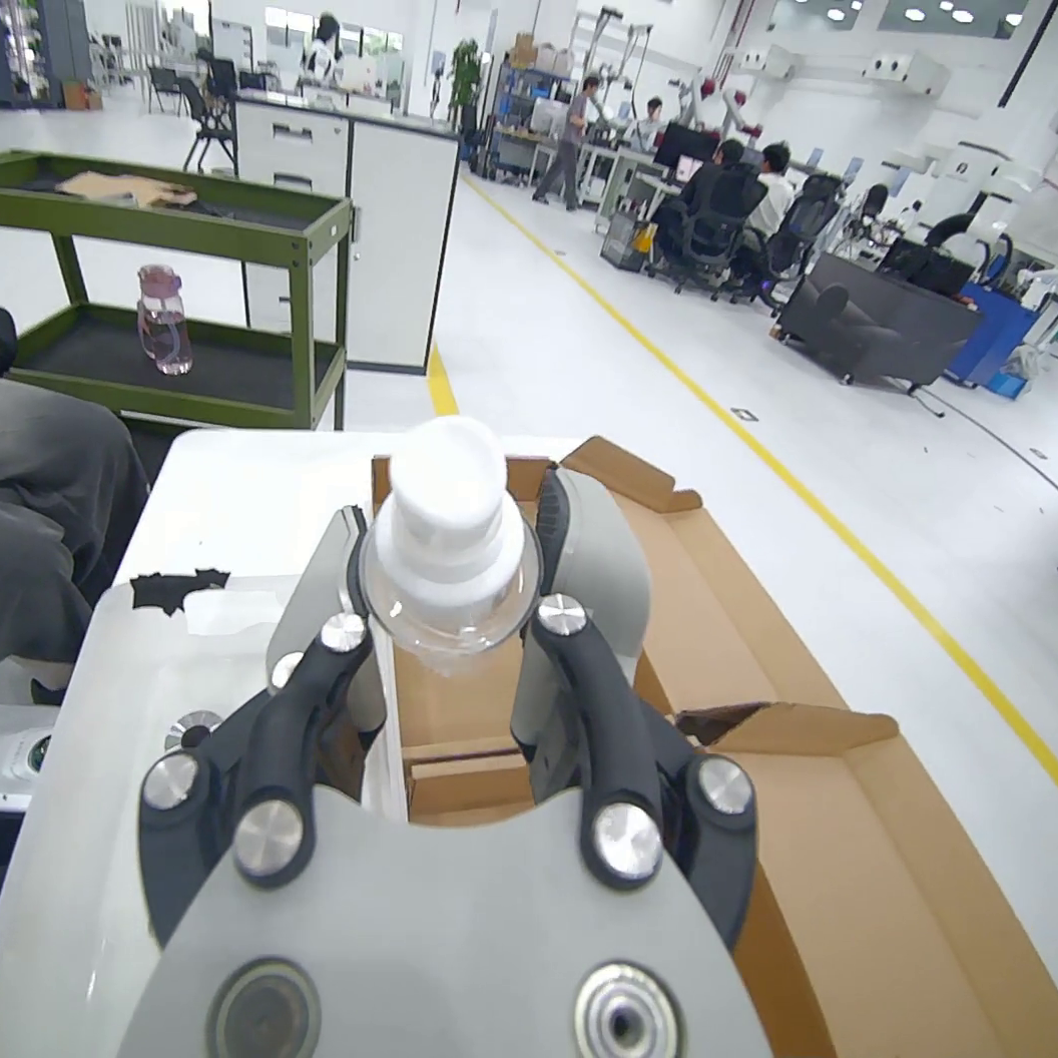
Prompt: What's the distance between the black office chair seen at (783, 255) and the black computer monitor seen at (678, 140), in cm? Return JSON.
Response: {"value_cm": 128.9}

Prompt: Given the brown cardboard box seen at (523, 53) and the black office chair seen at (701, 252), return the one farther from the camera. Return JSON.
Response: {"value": "brown cardboard box"}

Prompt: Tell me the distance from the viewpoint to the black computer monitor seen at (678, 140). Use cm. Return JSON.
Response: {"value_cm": 376.0}

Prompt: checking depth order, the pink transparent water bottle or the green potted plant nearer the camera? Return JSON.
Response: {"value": "pink transparent water bottle"}

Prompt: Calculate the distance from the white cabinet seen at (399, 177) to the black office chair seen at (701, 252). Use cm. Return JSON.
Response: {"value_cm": 320.4}

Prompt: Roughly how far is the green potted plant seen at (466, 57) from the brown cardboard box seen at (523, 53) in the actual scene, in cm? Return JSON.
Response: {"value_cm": 67.5}

